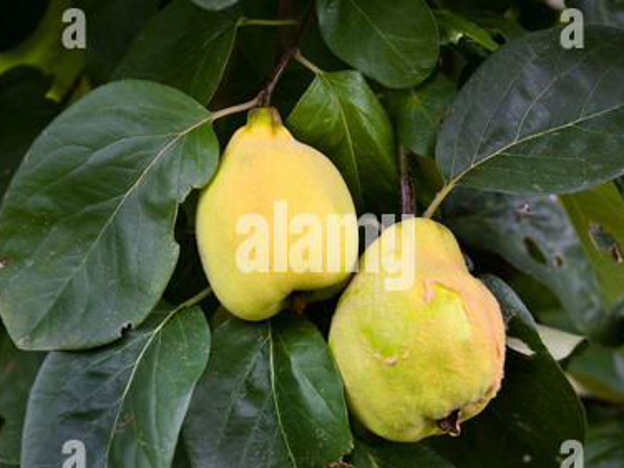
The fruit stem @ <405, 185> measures 5 mm across.
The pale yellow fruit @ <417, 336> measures 74 mm across.
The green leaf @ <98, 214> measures 78 mm across.
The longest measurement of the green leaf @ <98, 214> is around 130 mm.
